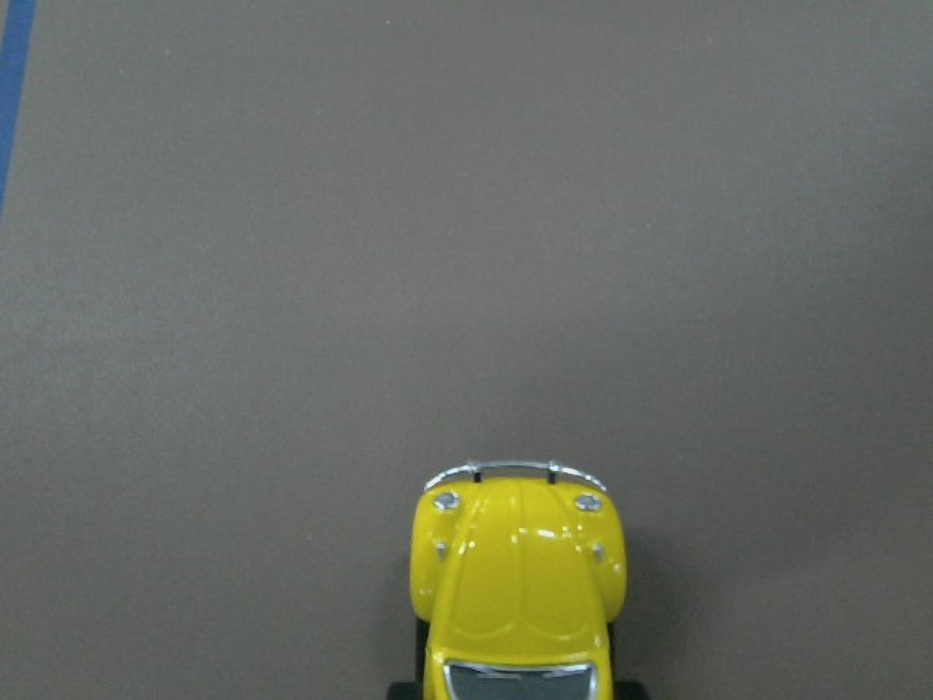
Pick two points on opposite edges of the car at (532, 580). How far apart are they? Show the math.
True size: about 4.6 cm
Endpoints: (410, 580), (626, 580)
Size in the image = 626 - 410 = 216 px
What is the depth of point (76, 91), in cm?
24.3
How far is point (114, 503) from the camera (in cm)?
19.9
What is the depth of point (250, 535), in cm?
19.5
